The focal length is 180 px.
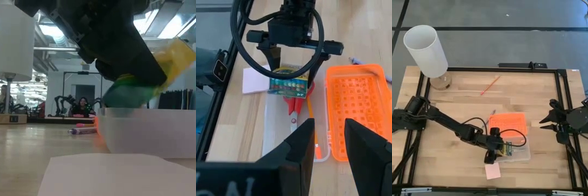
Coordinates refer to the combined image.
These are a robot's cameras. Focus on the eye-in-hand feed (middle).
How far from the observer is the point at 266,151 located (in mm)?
387

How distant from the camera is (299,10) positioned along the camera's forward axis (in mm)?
298

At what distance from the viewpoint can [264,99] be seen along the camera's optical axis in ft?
1.46

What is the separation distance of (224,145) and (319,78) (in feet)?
0.89

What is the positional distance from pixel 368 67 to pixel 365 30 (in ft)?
0.50

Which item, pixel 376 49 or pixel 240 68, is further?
pixel 240 68

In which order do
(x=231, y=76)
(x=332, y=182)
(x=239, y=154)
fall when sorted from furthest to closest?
(x=231, y=76), (x=239, y=154), (x=332, y=182)

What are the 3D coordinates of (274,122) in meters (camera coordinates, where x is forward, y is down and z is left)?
(0.413, 0.057, 0.043)

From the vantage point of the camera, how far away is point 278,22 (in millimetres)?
269

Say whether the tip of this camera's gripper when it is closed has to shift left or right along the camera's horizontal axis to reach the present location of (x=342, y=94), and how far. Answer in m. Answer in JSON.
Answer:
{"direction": "right", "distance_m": 0.095}

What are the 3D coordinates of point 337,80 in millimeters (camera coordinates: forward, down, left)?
(432, -43, -110)

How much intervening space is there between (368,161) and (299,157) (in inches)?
1.13

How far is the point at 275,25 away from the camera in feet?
0.87

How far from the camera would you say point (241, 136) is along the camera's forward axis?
0.41 meters

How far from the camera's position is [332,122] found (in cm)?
38.7

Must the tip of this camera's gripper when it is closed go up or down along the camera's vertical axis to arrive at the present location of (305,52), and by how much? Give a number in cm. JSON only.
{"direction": "up", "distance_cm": 14.6}

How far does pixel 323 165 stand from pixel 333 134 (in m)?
0.07

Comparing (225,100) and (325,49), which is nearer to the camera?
(325,49)

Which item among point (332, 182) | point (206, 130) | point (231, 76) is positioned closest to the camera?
point (332, 182)

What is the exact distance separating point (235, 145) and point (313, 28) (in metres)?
0.39

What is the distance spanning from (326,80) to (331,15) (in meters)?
0.24

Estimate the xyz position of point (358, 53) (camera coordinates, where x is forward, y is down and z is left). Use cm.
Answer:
(46.1, -12.1, -17.6)

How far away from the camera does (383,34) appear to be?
478mm

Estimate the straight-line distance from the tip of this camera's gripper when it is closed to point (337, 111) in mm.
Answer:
301

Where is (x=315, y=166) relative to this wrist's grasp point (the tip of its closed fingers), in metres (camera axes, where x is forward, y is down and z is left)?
(0.248, 0.121, -0.022)

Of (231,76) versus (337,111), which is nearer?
(337,111)

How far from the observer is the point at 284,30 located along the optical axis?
0.877ft
